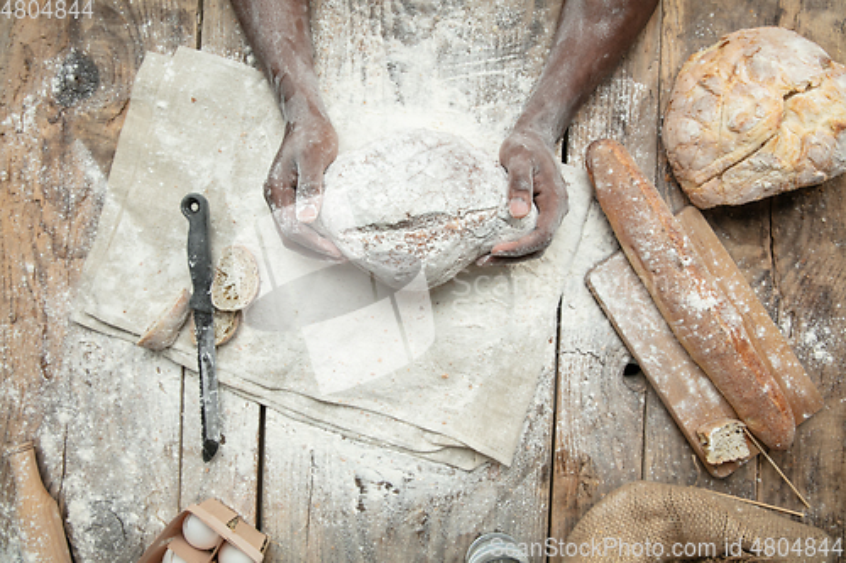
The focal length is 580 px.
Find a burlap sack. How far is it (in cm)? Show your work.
Location: (691, 530)
Opposite edges: (576, 526), (840, 546)
Size in the image = sqrt((840 - 576)^2 + (546 - 526)^2) = 265 px
Real size: about 28.8 cm
Distance from the camera = focal length * real size / size in the image = 580 * 28.8 / 265 = 63.0 cm
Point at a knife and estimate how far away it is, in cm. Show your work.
Location: (203, 318)
Opposite edges: (197, 193), (210, 460)
Size in the image = sqrt((210 - 197)^2 + (460 - 193)^2) = 267 px
Real size: about 29.9 cm
Distance from the camera = focal length * real size / size in the image = 580 * 29.9 / 267 = 65.0 cm
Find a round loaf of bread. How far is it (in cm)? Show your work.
Location: (418, 207)
Opposite edges: (322, 207), (535, 210)
Size in the image = sqrt((535 - 322)^2 + (210 - 207)^2) = 213 px
Real size: about 21.1 cm
Distance from the camera = focal length * real size / size in the image = 580 * 21.1 / 213 = 57.5 cm
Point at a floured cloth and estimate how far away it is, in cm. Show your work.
Location: (310, 303)
Opposite edges: (117, 161), (523, 415)
Size in the image = sqrt((523 - 117)^2 + (415 - 161)^2) = 479 px
Real size: about 55.7 cm
Distance from the camera = focal length * real size / size in the image = 580 * 55.7 / 479 = 67.4 cm
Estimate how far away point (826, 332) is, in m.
0.685
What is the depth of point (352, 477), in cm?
67.1
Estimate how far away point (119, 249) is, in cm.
67.3
